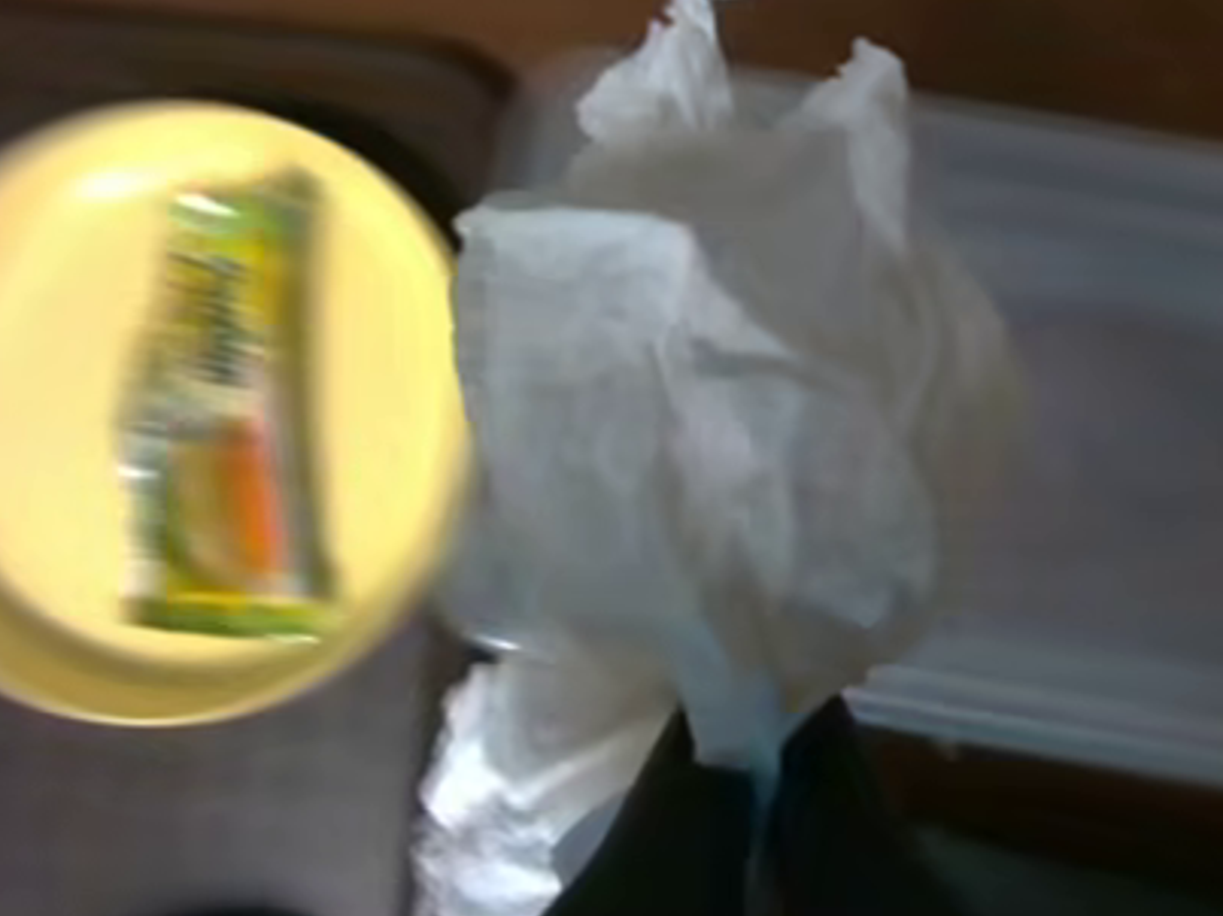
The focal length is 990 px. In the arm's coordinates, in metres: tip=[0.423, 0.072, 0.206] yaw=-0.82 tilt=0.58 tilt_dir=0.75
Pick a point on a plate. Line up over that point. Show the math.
Plate: at (16, 292)
Where the gripper would land: (742, 599)
Error right in the image ≈ -0.232 m
Error up in the image ≈ 0.094 m
Image right, in the arm's axes = (cos(yaw), sin(yaw)) = (cos(-0.82), sin(-0.82)) = (0.682, -0.731)
Image up, in the arm's axes = (-sin(yaw), cos(yaw)) = (0.731, 0.682)
Move = error right × image right + error up × image up = -0.232 × (0.682, -0.731) + 0.094 × (0.731, 0.682) = (-0.090, 0.234) m
New position = tip + move = (0.423, 0.072) + (-0.090, 0.234) = (0.333, 0.306) m
Length of the move = √((-0.090)² + 0.234²) = 0.251 m
Lined up to begin with (within 0.02 m)? 0.251 ≥ 0.02, so no
